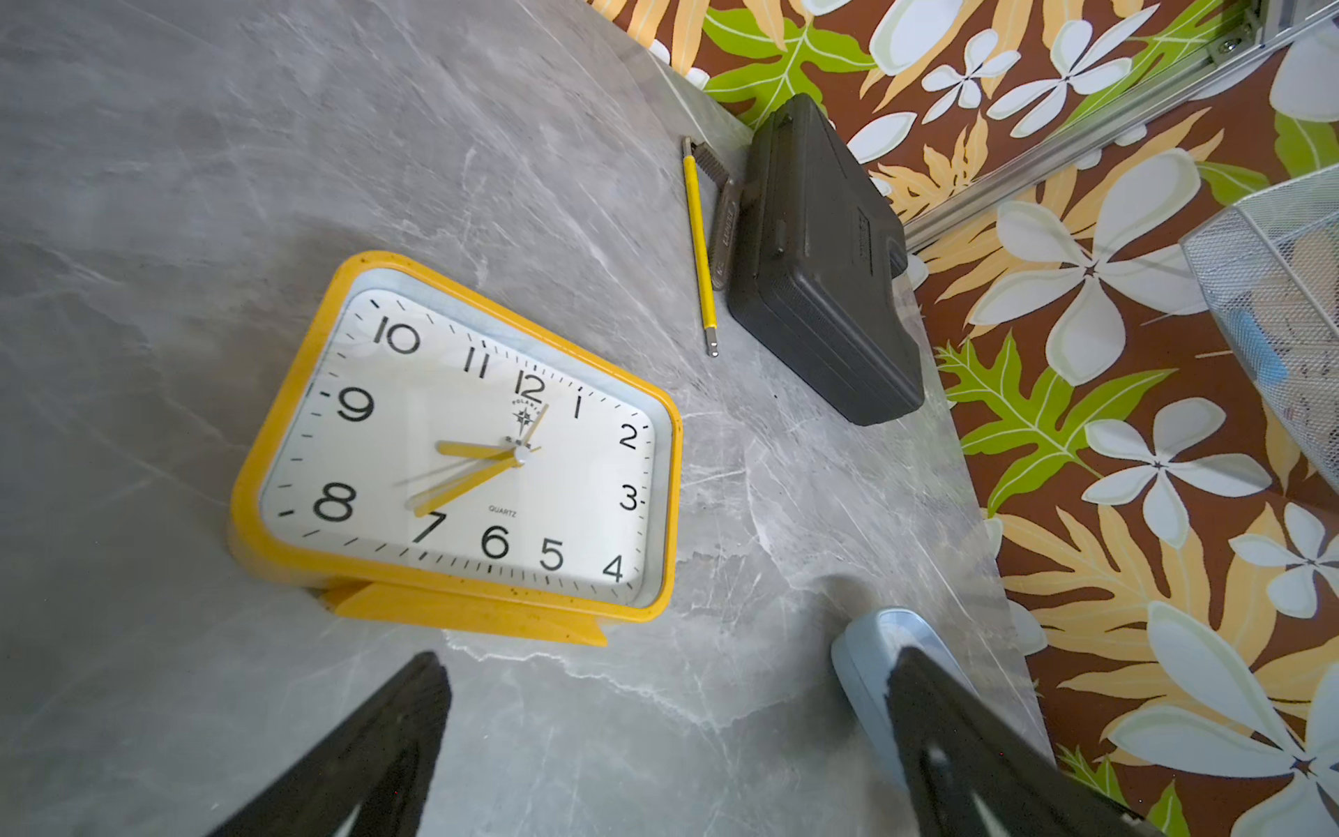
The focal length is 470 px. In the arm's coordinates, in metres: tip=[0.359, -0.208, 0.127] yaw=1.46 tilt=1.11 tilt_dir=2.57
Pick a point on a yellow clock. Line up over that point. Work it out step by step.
Yellow clock: pixel (457, 486)
Going straight down, the gripper lands at: (461, 673)
Gap right in the image ≈ -0.023 m
Gap up in the image ≈ 0.054 m
Image right, in the arm's axes = (cos(yaw), sin(yaw)) = (cos(1.46), sin(1.46)) = (0.111, 0.994)
Image up, in the arm's axes = (-sin(yaw), cos(yaw)) = (-0.994, 0.111)
Move = gap right · image right + gap up · image up = -0.023 · (0.111, 0.994) + 0.054 · (-0.994, 0.111) = (-0.056, -0.017) m
New position = tip + move = (0.359, -0.208) + (-0.056, -0.017) = (0.303, -0.225) m
Distance to move = √((-0.056)² + (-0.017)²) = 0.059 m
Lined up already (within 0.02 m)? 0.059 ≥ 0.02, so no
